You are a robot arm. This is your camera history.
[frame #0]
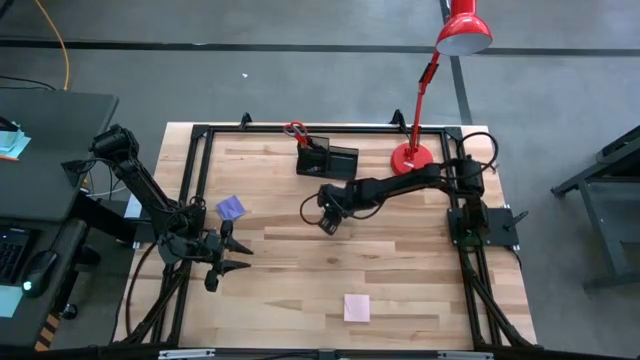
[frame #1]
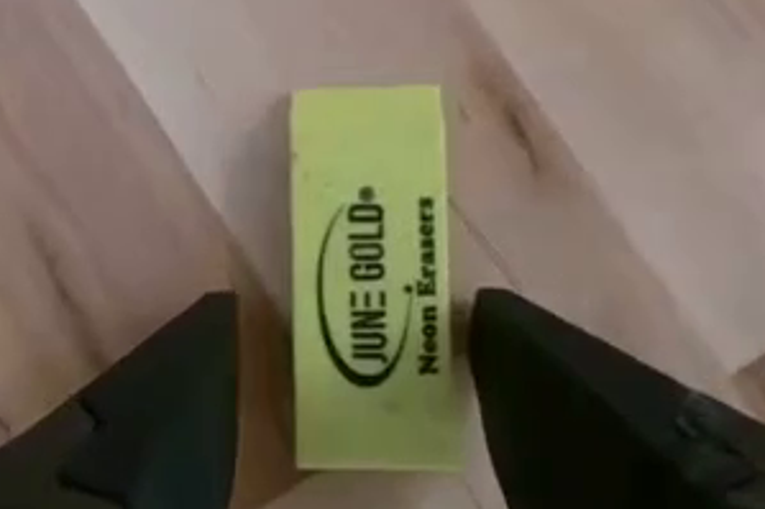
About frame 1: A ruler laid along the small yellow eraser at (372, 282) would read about 4.6 centimetres.
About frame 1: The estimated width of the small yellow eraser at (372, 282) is 1.9 centimetres.
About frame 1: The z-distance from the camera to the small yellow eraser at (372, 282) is 10.1 centimetres.
